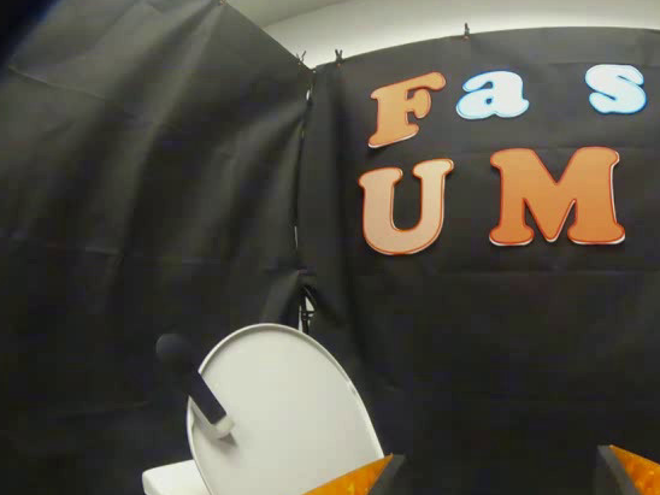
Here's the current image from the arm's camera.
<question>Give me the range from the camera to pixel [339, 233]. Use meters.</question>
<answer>1.457 m.</answer>
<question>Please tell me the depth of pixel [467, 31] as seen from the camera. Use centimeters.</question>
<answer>138.1 cm.</answer>
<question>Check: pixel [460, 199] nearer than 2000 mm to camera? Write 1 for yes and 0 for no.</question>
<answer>1</answer>
